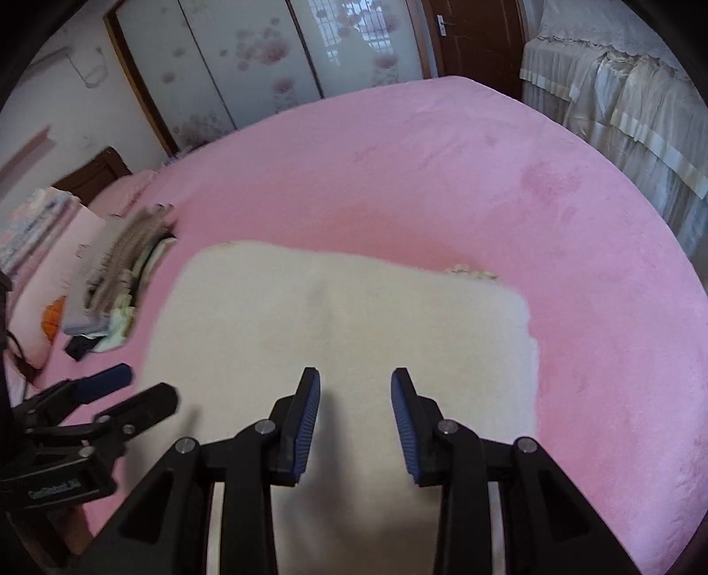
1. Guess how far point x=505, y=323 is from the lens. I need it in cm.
15.4 centimetres
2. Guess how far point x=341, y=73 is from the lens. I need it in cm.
126.7 centimetres
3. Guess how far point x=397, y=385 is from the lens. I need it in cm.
10.5 centimetres
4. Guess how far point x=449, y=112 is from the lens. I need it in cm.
49.6 centimetres
